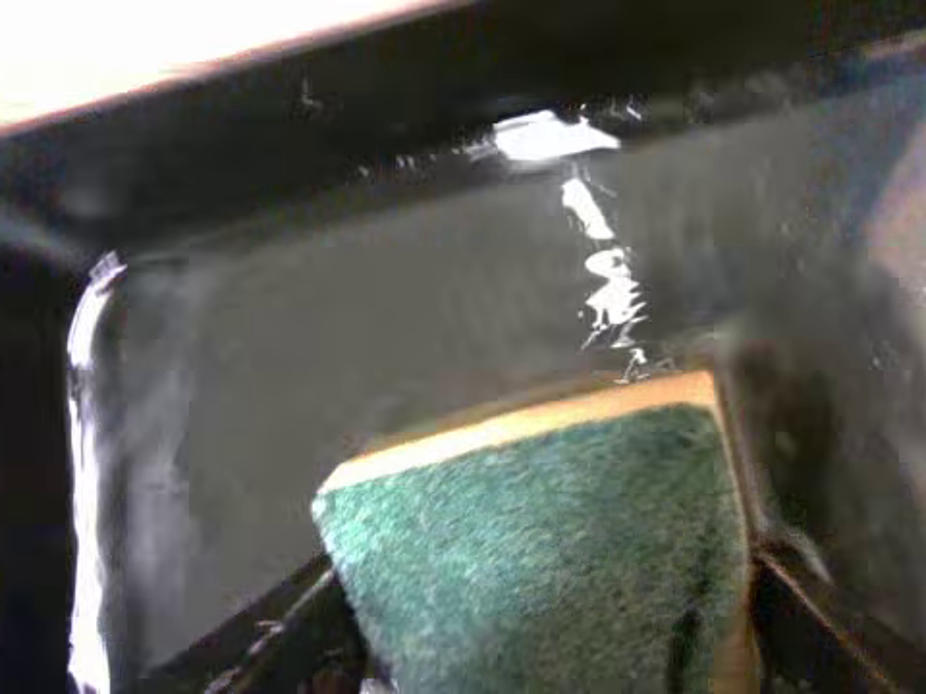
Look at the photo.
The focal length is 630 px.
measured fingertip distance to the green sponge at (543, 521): 2cm
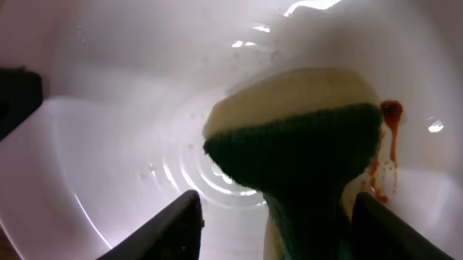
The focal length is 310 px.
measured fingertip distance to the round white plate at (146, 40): 8cm
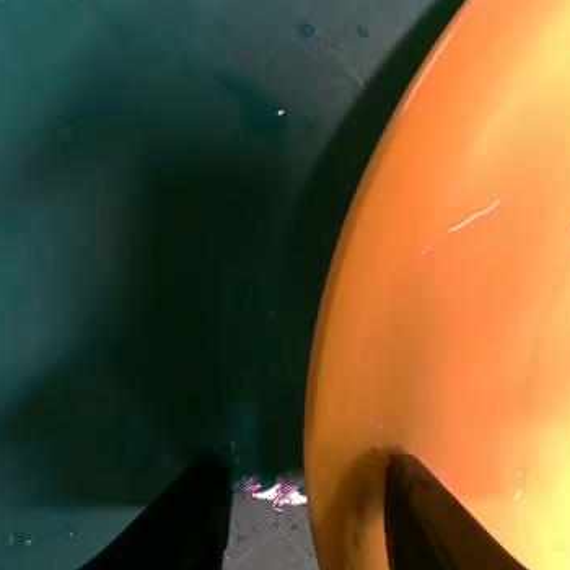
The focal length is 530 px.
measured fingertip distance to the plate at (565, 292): 6cm
